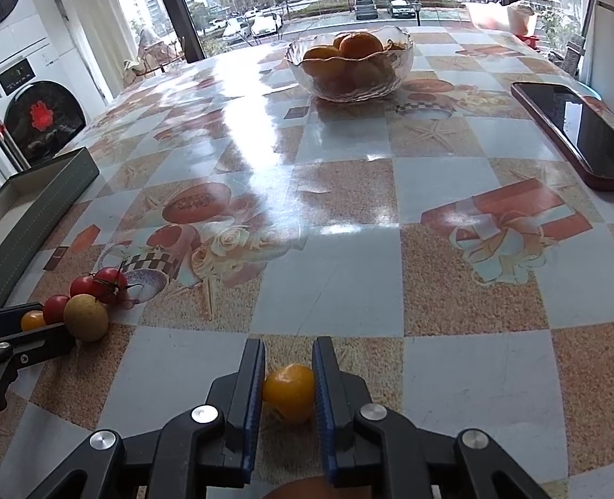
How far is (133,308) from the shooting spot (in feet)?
0.55

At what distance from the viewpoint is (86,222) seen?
24.5 centimetres

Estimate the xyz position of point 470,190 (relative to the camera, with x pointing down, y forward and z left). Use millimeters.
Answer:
(-35, 177, -95)

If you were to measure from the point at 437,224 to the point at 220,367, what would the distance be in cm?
12.5

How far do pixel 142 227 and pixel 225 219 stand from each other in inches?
2.66

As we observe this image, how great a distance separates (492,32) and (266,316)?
592mm

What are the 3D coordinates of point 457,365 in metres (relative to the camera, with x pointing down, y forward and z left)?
(0.043, 0.114, -0.058)

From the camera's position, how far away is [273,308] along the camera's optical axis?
0.490 feet

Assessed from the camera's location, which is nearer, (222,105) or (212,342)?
(212,342)

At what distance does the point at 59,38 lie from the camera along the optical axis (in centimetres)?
121.7

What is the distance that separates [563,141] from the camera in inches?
7.25

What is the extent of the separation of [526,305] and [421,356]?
55mm

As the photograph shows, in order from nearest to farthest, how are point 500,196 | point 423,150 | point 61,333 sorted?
point 61,333, point 500,196, point 423,150

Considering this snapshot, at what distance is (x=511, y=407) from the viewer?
0.10 m

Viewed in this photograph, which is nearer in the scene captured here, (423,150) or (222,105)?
(423,150)

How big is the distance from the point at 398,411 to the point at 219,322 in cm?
8.8

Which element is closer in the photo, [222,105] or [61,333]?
[61,333]

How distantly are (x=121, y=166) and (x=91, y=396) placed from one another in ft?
0.84

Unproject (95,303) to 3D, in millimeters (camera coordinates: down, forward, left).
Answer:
(28, 154, 113)

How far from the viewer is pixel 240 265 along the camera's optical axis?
17.2cm

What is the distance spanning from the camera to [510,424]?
93 millimetres

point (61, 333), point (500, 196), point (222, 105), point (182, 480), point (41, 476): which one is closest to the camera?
point (182, 480)

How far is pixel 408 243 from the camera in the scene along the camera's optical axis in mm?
160
